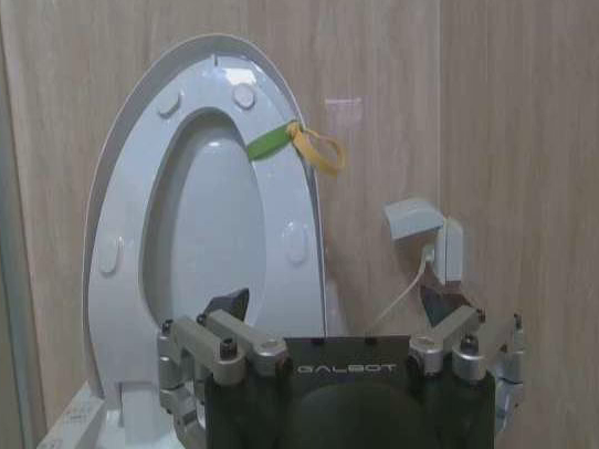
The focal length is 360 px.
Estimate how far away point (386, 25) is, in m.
0.869
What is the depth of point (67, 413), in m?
0.602
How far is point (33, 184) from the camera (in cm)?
88.3
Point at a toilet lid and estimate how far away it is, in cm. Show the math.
Pixel: (192, 222)
Opposite edges: (87, 219), (317, 208)
Size in pixels = √((317 - 87)² + (219 - 208)²) = 230 px
True size ≈ 36.3 cm
Distance = focal length · true size / size in pixels = 360 · 36.3 / 230 = 56.8 cm
